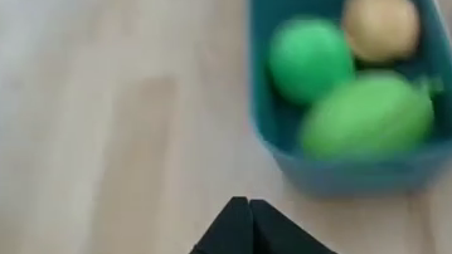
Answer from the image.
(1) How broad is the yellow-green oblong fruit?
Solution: approx. 0.059 meters
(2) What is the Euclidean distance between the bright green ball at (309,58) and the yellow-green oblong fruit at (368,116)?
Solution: approx. 0.042 meters
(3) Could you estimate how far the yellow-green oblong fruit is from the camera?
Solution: approx. 0.185 meters
